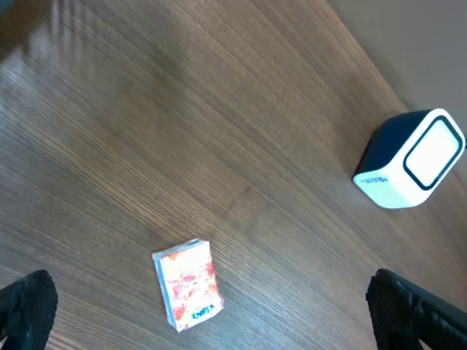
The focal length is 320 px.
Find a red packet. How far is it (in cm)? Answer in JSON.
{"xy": [184, 262], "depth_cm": 29.3}
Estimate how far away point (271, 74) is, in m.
0.384
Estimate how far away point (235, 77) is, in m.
0.361
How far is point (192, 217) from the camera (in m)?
0.330
